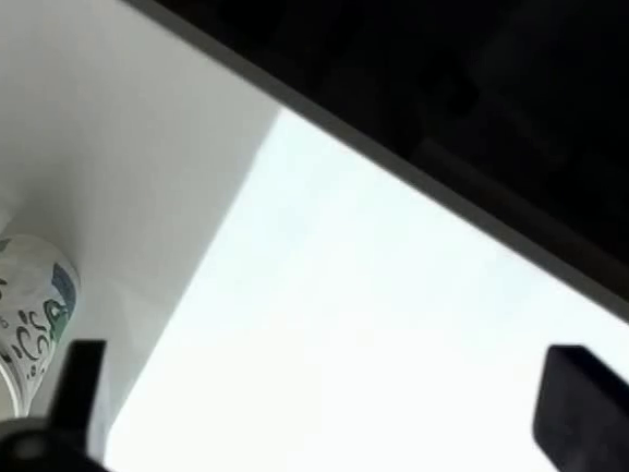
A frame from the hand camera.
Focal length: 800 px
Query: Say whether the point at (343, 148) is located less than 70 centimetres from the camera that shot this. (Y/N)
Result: Y
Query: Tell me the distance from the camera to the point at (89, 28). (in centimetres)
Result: About 38.5 centimetres
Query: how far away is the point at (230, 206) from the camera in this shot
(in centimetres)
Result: About 41.4 centimetres
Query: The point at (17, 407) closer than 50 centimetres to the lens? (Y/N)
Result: Y
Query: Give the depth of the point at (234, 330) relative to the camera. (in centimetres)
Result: About 44.0 centimetres
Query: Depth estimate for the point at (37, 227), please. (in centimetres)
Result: About 42.4 centimetres
